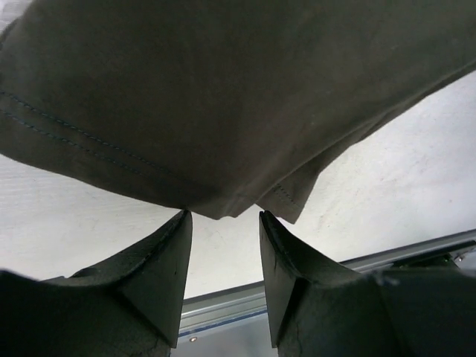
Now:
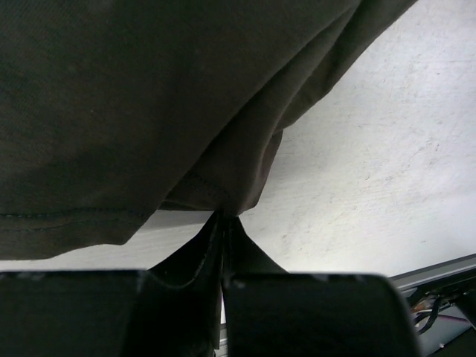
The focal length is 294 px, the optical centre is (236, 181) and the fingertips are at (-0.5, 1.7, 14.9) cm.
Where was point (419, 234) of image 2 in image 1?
[403, 220]
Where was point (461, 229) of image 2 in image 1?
[431, 218]
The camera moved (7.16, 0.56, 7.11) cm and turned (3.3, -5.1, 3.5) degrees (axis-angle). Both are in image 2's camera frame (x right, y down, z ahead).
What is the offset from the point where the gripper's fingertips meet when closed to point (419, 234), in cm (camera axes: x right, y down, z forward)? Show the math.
Match in image 1: (403, 220)
Lens distortion: small
Corrected for the turn = (403, 220) rotated by (-3.3, 5.1, -3.5) degrees = (444, 228)
Parallax in x = 444 - 419 = 25 px
Pixels from centre = 444 - 236 = 208 px
Depth = (focal length · move right - pixels from centre · move ahead) / parallax = (294 · 7.16 - 208 · 7.11) / 25 = (2105.04 - 1478.88) / 25 = 626.16 / 25 = 25.0 cm
Right of the camera ≈ 15.8 cm
Down from the camera ≈ 4.6 cm
From the fingertips = (right, down, depth) - fingertips = (15.8, 4.6, 25.0) - (-0.5, 1.7, 14.9) = (16.3, 2.9, 10.1) cm
If I closed now, would that point be between the fingertips? no
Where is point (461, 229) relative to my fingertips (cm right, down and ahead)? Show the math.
Match in image 1: (431, 218)
Lens distortion: small
Corrected for the turn = (431, 218) rotated by (-3.3, 5.1, -3.5) degrees = (476, 225)
Parallax in x = 476 - 461 = 15 px
Pixels from centre = 476 - 236 = 240 px
Depth = (focal length · move right - pixels from centre · move ahead) / parallax = (294 · 7.16 - 240 · 7.11) / 15 = (2105.04 - 1706.4) / 15 = 398.64 / 15 = 26.6 cm
Right of the camera ≈ 20.7 cm
Down from the camera ≈ 4.4 cm
From the fingertips = (right, down, depth) - fingertips = (20.7, 4.4, 26.6) - (-0.5, 1.7, 14.9) = (21.2, 2.7, 11.7) cm
If I closed now, would that point be between the fingertips? no
